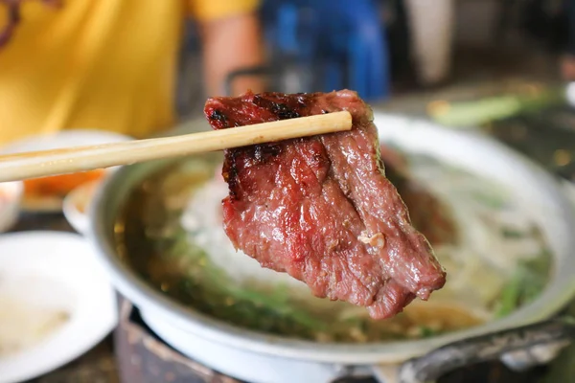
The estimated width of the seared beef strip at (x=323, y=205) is 5.6 centimeters.
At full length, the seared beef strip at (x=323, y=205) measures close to 9.5 centimeters.
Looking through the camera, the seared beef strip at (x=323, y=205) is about 28.6 centimeters away.
